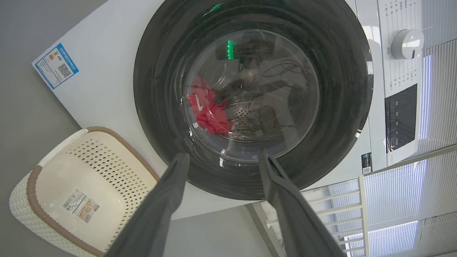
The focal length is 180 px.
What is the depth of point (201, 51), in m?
0.342
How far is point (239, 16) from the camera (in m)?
0.291
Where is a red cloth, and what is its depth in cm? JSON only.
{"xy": [213, 121], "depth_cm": 44.2}
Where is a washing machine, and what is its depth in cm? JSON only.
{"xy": [218, 79], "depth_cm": 39.1}
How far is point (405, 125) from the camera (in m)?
0.378
